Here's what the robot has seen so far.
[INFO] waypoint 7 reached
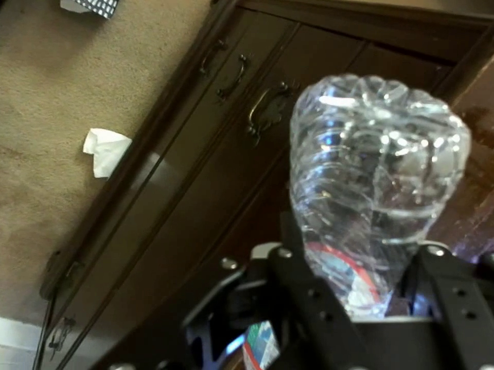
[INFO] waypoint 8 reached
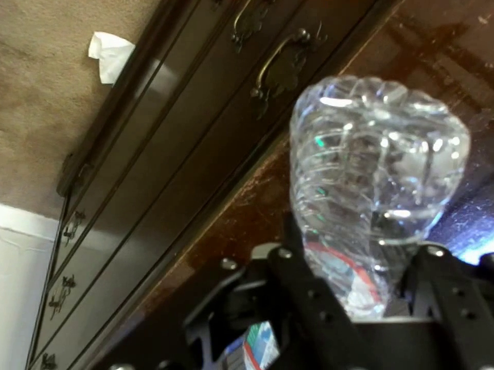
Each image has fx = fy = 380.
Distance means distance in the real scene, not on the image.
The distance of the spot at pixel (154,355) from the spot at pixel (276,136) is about 20.9 cm.
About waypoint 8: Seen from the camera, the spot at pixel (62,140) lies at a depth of 110.3 cm.
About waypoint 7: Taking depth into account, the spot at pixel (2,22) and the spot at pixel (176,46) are 35.1 cm apart.
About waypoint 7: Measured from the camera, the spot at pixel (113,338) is 51.2 cm away.
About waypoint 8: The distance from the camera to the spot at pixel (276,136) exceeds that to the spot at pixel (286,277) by 16.7 cm.
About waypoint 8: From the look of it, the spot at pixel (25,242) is 121.1 cm from the camera.
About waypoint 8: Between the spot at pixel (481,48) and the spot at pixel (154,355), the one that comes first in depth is the spot at pixel (154,355).
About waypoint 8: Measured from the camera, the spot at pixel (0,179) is 115.1 cm away.
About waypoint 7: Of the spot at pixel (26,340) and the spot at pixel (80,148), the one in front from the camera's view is the spot at pixel (80,148).
